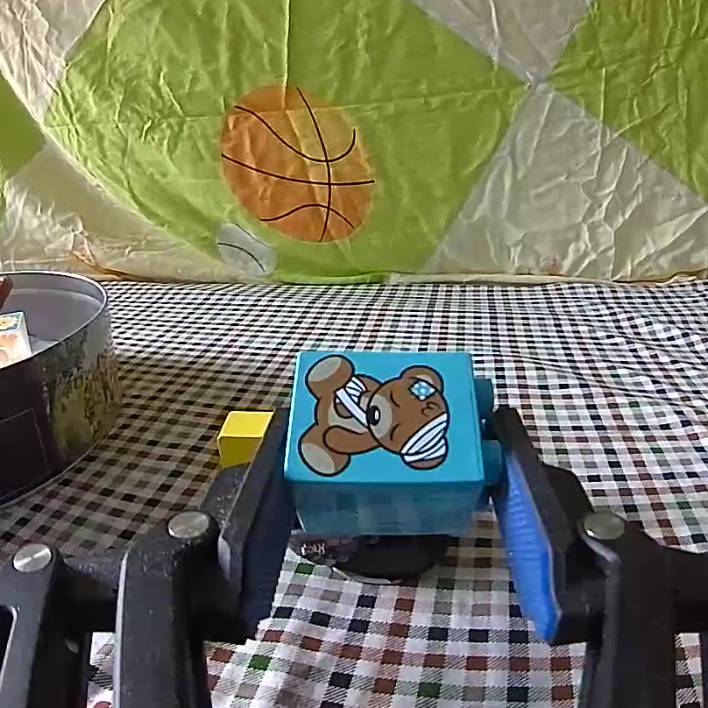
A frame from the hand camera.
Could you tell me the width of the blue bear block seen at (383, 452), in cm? 3.6 cm
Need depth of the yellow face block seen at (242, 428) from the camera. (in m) 0.236 m
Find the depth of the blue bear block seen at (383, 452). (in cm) 9.7 cm
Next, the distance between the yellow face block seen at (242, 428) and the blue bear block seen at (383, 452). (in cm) 15.9 cm
